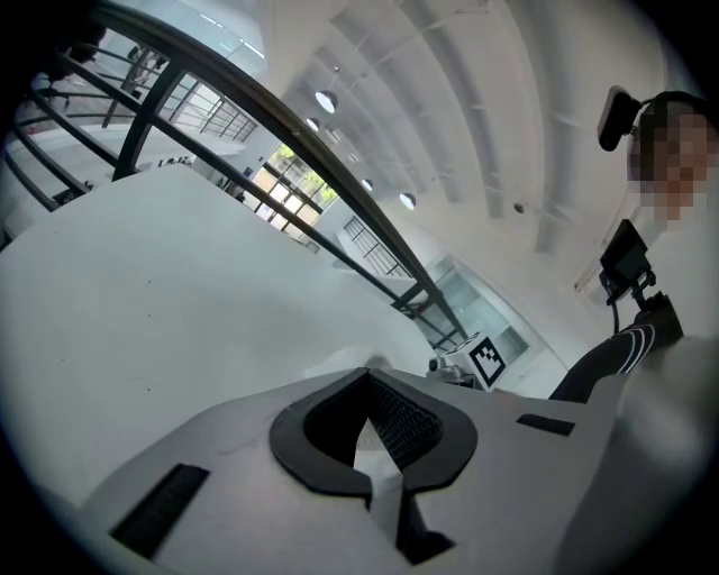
Input: What is the distance between the camera and the spot at pixel 479,152 in meters?
Output: 2.50
Input: i need the depth for the spot at pixel 510,212
Give it in meters.
Output: 3.19
Input: Could you check if the spot at pixel 370,266 is closer to the camera than 4.4 metres? Write 1 for yes and 0 for no.
Output: 0
Input: What's the range from the camera to the spot at pixel 329,276 in meters?
Output: 0.50
Input: What's the z-distance of the spot at pixel 443,282 from the camera in meters?
Output: 5.92
Input: Could you estimate how far the spot at pixel 280,188 is from the camera in meters?
Output: 5.95
